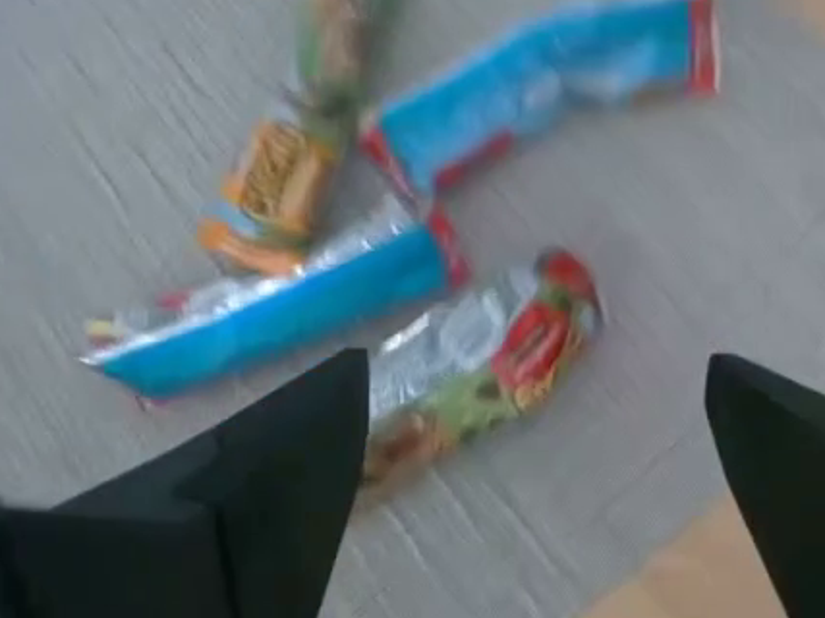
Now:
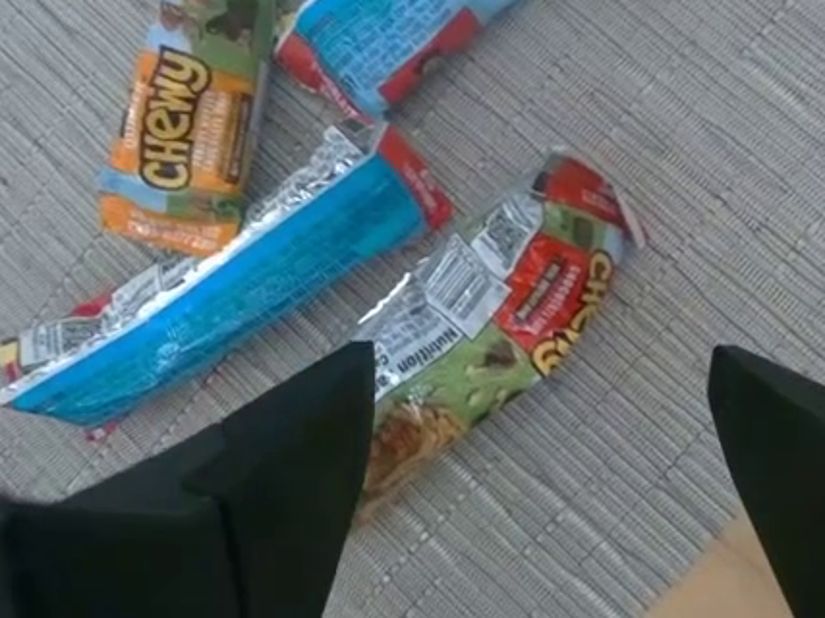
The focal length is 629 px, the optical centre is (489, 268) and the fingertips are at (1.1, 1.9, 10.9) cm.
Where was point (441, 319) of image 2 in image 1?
[449, 354]
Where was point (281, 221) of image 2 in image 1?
[339, 260]
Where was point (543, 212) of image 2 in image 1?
[538, 285]
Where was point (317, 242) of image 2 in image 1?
[364, 280]
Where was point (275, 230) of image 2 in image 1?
[333, 266]
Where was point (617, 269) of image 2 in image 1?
[588, 338]
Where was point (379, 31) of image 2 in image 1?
[439, 135]
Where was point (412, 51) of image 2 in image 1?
[461, 153]
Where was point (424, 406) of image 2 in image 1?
[426, 418]
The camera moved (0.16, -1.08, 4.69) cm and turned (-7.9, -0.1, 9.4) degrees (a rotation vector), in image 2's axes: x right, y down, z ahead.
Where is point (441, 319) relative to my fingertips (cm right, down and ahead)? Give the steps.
Match in image 1: (449, 354)
Lens distortion: small
With the camera's turn undone = (449, 354) rotated by (7.9, 0.1, -9.4) degrees = (458, 272)
Parallax in y = 272 - 319 = -47 px
Pixels from centre = 272 - 268 = 4 px
Depth = (focal length · move down - pixels from centre · move ahead) / parallax = (629 · (-1.08) - 4 · 4.69) / (-47) = (-679.32 - 18.76) / (-47) = -698.08 / (-47) = 14.9 cm
Right of the camera = (x - centre x) · depth / focal length = (441 - 489) · 14.9 / 629 = -1.1 cm
Down from the camera = (y - centre y) · depth / focal length = (319 - 268) · 14.9 / 629 = 1.2 cm
Offset = (right, down, depth) - fingertips = (-1.1, 1.2, 14.9) - (1.1, 1.9, 10.9) = (-2.2, -0.7, 4.0) cm
If I closed now, would that point be between the fingertips? no
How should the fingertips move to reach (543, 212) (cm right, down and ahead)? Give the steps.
Match in image 1: (538, 285)
Lens distortion: small
With the camera's turn undone = (538, 285) rotated by (7.9, 0.1, -9.4) degrees = (534, 190)
Parallax in y = 190 - 212 = -22 px
Pixels from centre = 190 - 268 = -78 px
Depth = (focal length · move down - pixels from centre · move ahead) / parallax = (629 · (-1.08) - (-78) · 4.69) / (-22) = (-679.32 - (-365.82)) / (-22) = -313.5 / (-22) = 14.2 cm
Right of the camera = (x - centre x) · depth / focal length = (543 - 489) · 14.2 / 629 = 1.2 cm
Down from the camera = (y - centre y) · depth / focal length = (212 - 268) · 14.2 / 629 = -1.3 cm
Offset = (right, down, depth) - fingertips = (1.2, -1.3, 14.2) - (1.1, 1.9, 10.9) = (0.1, -3.2, 3.3) cm
If I closed now, would that point be between the fingertips? no
